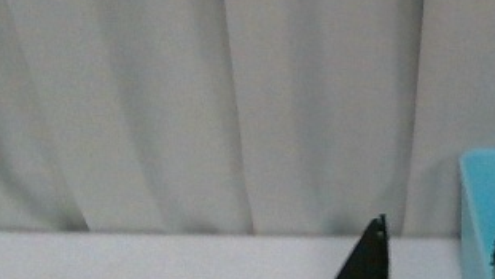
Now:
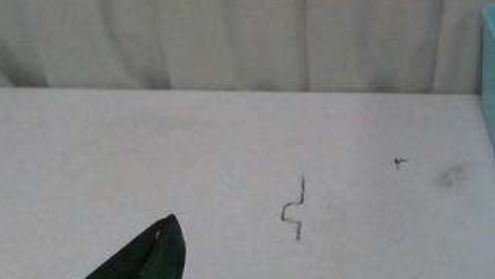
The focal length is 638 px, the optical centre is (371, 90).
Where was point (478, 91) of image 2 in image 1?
[458, 237]
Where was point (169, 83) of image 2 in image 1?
[85, 222]
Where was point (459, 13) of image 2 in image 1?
[430, 161]
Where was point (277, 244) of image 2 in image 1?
out of view
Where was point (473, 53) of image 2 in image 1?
[450, 200]
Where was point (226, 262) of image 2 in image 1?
out of view
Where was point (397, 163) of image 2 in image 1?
out of view
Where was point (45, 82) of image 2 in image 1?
out of view
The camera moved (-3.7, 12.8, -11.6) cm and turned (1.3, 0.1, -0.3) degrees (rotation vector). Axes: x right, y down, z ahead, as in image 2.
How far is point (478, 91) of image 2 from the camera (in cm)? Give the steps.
In image 1: (458, 237)
Lens distortion: small
Without the rotation = (458, 237) rotated by (-1.3, -0.1, 0.3) degrees = (457, 253)
Disparity in y = 253 - 91 = 162 px
Pixels from centre = 253 - 90 = 163 px
Depth = (focal length × move down - pixels from centre × move ahead) / disparity = (638 × 12.8 - 163 × (-11.6)) / 162 = (8166.4 - (-1890.8)) / 162 = 10057.2 / 162 = 62.1 cm
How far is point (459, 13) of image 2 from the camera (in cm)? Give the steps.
In image 1: (430, 161)
Lens distortion: small
Without the rotation = (430, 161) rotated by (-1.3, -0.1, 0.3) degrees = (429, 176)
Disparity in y = 176 - 13 = 163 px
Pixels from centre = 176 - 90 = 86 px
Depth = (focal length × move down - pixels from centre × move ahead) / disparity = (638 × 12.8 - 86 × (-11.6)) / 163 = (8166.4 - (-997.6)) / 163 = 9164 / 163 = 56.2 cm
